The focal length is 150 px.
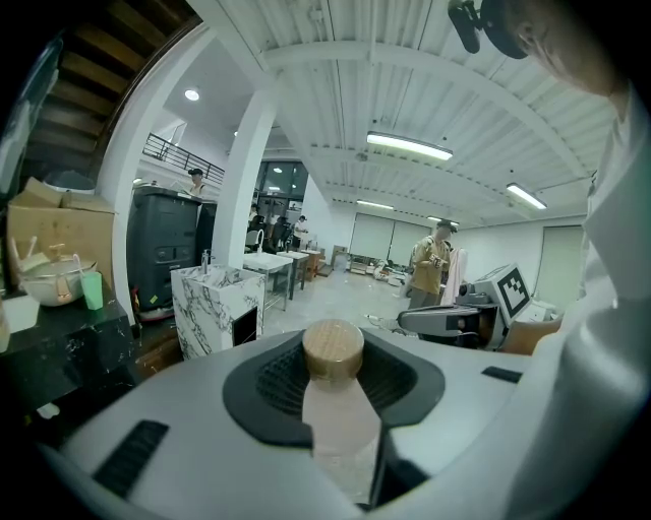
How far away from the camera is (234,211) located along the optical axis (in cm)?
121.2

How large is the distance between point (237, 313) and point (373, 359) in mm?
981

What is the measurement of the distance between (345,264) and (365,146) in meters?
3.815

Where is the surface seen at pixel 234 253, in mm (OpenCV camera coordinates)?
(-864, -31, 1314)

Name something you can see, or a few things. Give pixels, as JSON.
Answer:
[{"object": "bottle", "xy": [337, 406]}]

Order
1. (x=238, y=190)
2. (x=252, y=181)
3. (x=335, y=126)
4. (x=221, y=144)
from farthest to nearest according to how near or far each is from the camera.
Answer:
(x=221, y=144)
(x=335, y=126)
(x=252, y=181)
(x=238, y=190)

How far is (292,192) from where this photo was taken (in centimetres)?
620.1

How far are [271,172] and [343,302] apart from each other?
21.606ft

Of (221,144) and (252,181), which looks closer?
(252,181)

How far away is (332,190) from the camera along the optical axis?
15.077ft

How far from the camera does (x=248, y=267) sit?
152.5cm

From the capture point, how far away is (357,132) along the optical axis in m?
2.014

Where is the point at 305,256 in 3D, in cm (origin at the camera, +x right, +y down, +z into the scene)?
(-41.3, -0.5, 294.1)

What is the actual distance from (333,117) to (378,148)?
0.994 meters

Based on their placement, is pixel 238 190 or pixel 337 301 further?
pixel 337 301

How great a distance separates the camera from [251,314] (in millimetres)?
979

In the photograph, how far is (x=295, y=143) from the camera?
2241 mm

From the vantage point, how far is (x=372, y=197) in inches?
179.40
